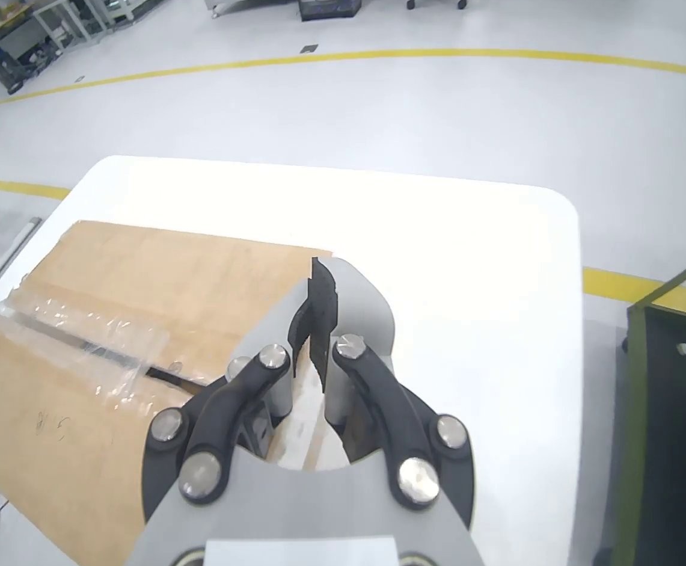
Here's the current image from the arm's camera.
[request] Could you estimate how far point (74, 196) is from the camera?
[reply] About 59.5 centimetres
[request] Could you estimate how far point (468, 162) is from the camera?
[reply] About 127.3 centimetres
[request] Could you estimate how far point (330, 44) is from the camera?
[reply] About 198.0 centimetres
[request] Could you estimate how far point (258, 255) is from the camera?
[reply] About 22.6 centimetres
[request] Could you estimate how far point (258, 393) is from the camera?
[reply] About 7.5 centimetres
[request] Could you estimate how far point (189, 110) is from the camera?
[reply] About 184.3 centimetres
